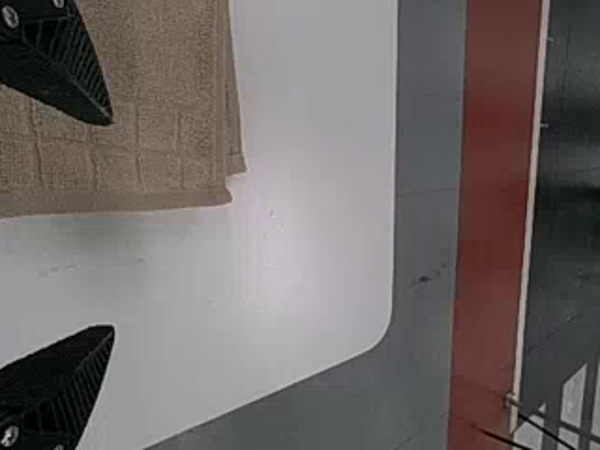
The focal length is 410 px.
### i need the depth for pixel (229, 428)
About 133 centimetres from the camera.

### distance camera pixel (557, 317)
It's roughly 330 centimetres from the lens.

### camera to pixel (218, 366) distance pls
Close to 32 centimetres.

### Calculate the distance from pixel (218, 366) to pixel (225, 154).
16 centimetres

### Distance of pixel (507, 300) from camera < 400 centimetres? (Y/N)
Y

### Determine whether pixel (225, 154) is positioned farther from the camera than pixel (420, 327). (Y/N)
N

